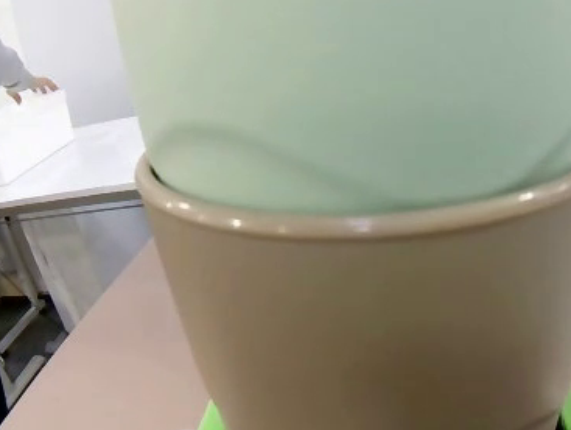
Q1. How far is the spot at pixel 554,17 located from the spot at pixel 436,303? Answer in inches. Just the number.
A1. 1.5

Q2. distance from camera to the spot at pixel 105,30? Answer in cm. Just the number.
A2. 223.2

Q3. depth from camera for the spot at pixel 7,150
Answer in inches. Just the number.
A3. 49.4

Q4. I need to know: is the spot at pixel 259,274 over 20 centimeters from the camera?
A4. no

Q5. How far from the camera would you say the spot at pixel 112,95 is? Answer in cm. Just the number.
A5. 227.7

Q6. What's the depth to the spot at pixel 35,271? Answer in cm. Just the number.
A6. 252.1

